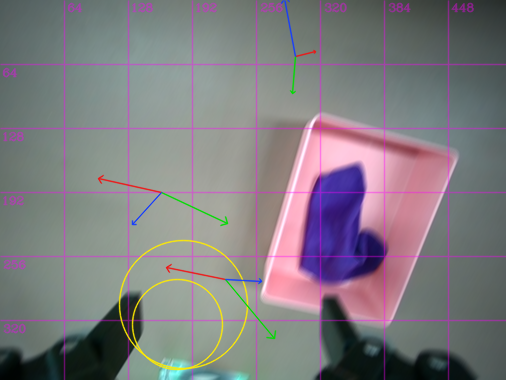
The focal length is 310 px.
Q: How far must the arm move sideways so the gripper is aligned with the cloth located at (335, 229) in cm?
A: Lining my fingers up with the cloth located at (335, 229) takes a sideways move of 16.7cm right.
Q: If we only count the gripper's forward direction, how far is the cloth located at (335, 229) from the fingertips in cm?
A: The axial distance from the jaws to the cloth located at (335, 229) is 40.7cm.
